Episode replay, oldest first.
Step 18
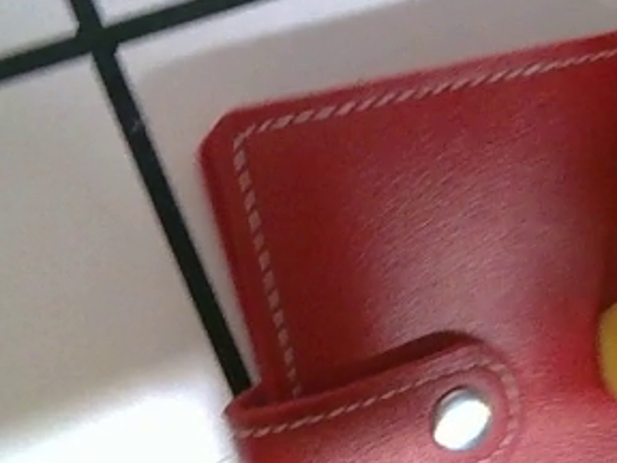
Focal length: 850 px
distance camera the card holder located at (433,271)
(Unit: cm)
13.0
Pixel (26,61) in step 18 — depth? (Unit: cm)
12.9
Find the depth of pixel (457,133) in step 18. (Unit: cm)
12.9
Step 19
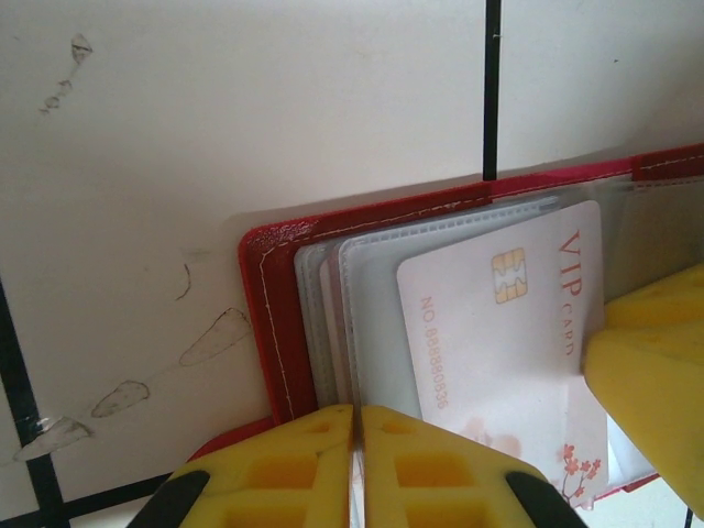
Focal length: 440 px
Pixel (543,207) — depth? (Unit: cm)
9.9
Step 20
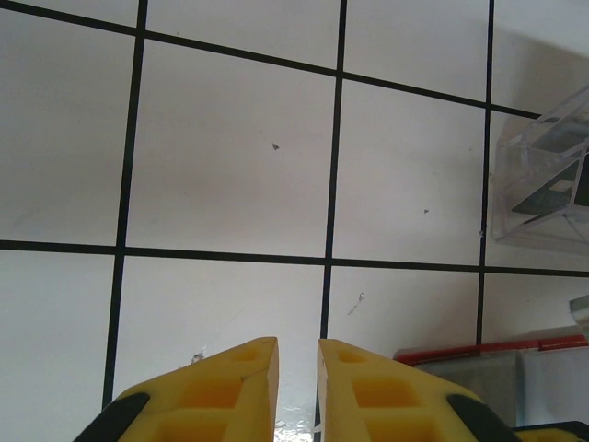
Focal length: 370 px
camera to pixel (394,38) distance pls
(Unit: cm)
20.5
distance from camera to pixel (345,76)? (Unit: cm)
19.6
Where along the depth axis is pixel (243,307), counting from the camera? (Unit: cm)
17.6
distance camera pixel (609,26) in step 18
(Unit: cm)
15.3
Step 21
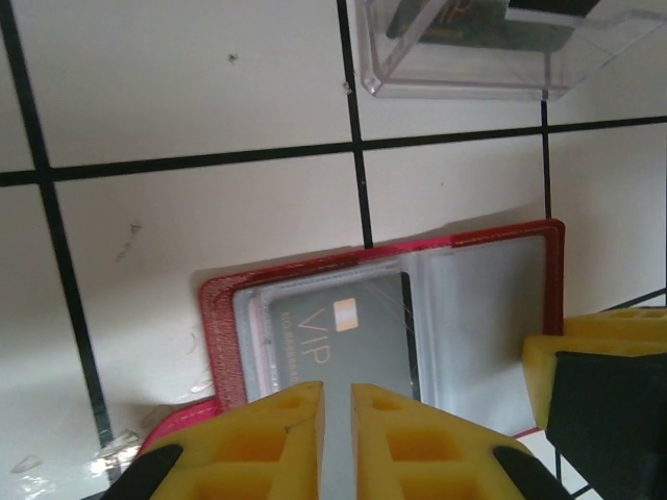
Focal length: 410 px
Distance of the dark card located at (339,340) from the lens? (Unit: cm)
15.1
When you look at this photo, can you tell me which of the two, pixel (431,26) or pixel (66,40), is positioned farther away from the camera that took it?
pixel (431,26)
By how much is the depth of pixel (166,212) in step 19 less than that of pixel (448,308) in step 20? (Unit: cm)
13.2
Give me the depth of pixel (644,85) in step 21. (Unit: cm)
21.7
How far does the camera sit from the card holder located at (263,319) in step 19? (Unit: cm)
8.5
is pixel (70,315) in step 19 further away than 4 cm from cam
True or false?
true
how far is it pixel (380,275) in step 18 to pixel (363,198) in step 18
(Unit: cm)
1.2
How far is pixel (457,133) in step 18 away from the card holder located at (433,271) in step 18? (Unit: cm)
2.1
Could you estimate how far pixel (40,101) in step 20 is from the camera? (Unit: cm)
15.4
